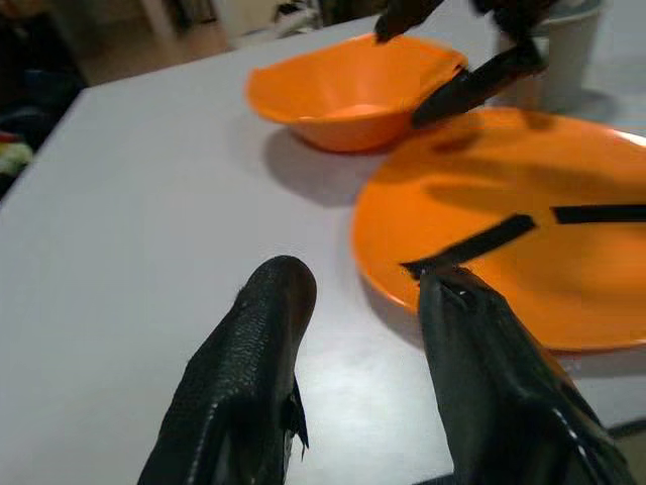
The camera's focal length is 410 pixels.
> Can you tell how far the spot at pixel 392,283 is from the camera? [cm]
Depth: 23.7 cm.
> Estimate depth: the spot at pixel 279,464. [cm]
Maybe 6.7 cm.
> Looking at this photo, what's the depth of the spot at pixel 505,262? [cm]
Somewhere near 25.2 cm.
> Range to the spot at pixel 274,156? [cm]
About 41.0 cm from the camera.
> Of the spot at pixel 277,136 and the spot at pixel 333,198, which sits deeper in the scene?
Looks like the spot at pixel 277,136.
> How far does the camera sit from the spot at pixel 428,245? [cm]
Approximately 27.2 cm.
